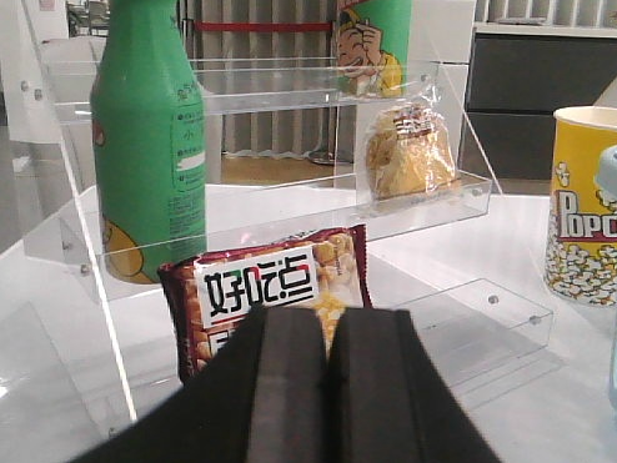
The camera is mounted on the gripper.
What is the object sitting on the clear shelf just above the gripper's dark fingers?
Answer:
It is a dark red snack packet with a white label bearing Chinese characters.
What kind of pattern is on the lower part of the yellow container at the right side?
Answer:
It has a printed pattern that looks like pieces of popcorn.
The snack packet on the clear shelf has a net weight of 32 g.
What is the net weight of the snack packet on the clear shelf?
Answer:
The snack packet has a net weight of 32 g.
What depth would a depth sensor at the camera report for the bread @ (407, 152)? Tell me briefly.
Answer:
Maybe 19.8 inches.
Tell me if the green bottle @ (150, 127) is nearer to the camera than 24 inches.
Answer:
Yes.
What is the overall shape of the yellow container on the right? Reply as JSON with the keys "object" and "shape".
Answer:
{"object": "yellow container", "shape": "round cup"}
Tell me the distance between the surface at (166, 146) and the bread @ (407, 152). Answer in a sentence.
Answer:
It comes to 8.6 inches.
